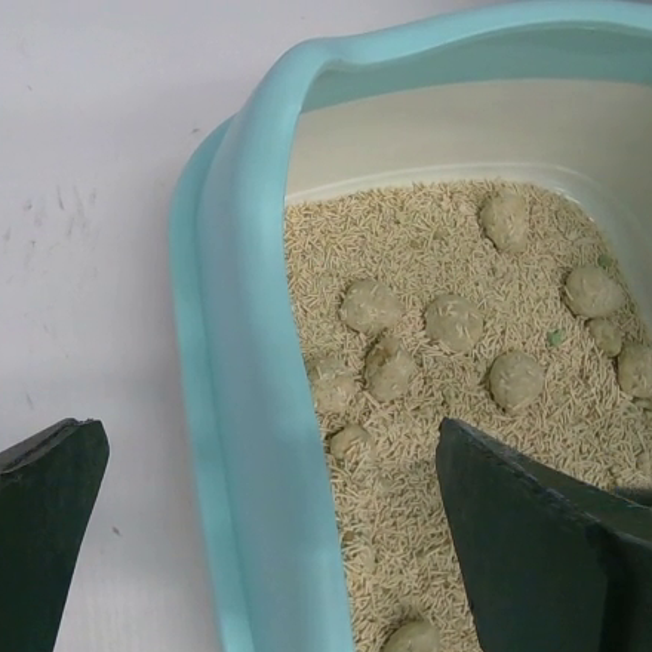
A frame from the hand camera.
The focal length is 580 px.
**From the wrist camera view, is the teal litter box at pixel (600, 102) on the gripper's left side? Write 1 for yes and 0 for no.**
0

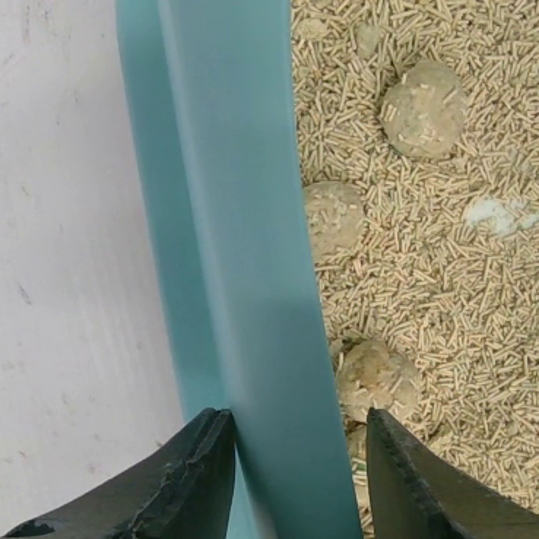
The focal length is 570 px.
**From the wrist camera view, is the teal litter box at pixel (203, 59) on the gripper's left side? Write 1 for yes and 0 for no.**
1

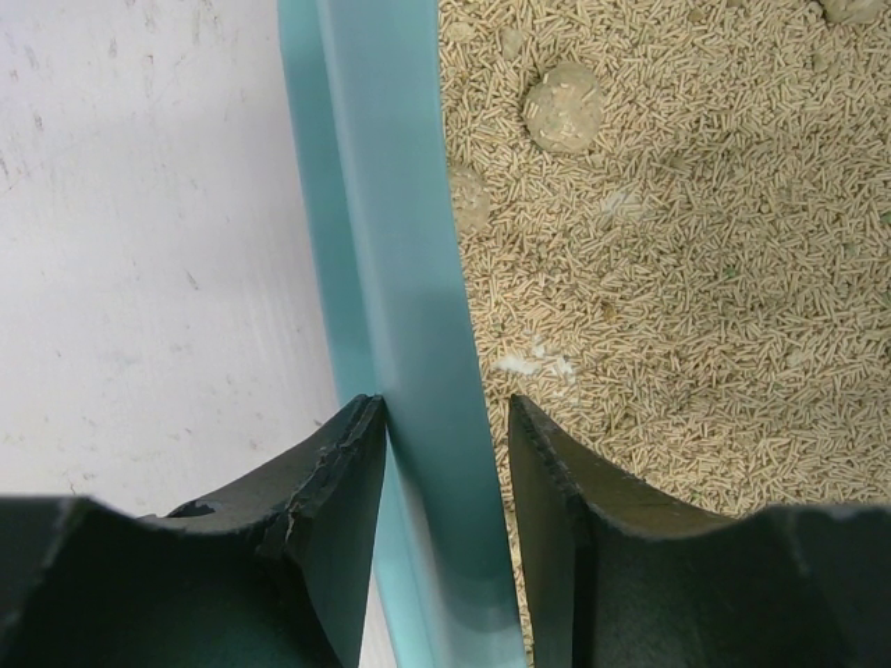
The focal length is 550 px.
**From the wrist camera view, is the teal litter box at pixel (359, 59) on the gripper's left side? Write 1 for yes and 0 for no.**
1

